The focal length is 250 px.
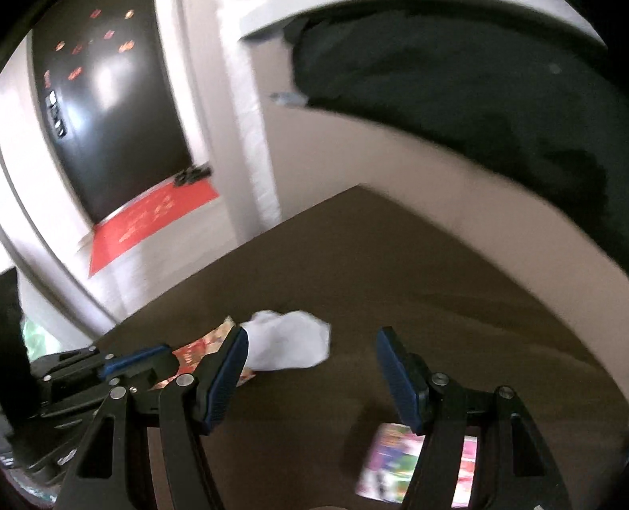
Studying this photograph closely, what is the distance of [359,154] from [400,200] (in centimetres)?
9.6

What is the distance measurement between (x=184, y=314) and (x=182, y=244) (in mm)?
1015

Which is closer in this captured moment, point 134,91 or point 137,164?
point 134,91

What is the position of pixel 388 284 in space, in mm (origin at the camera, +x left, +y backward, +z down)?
(-73, -232, 28)

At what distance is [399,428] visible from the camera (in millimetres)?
122

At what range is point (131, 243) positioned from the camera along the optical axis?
3.806 ft

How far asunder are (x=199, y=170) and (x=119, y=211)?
768 millimetres

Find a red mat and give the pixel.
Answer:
(149, 224)

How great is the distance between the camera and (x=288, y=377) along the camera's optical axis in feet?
0.580

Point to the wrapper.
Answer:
[197,352]

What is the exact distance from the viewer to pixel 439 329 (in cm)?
19.2

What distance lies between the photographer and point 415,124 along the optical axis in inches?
9.22

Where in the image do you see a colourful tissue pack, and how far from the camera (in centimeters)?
(396, 462), 10.3 centimeters

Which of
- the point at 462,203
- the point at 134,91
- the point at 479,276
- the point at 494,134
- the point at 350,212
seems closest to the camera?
the point at 494,134

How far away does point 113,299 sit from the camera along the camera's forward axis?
89.3 cm

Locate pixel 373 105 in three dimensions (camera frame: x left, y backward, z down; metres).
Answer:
(-0.075, -0.262, -0.190)

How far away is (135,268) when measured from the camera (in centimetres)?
101.4

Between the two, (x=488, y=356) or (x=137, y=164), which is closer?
(x=488, y=356)

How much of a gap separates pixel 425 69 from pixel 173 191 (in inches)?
69.00

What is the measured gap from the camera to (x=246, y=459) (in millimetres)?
129

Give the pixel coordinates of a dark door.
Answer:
(109, 116)
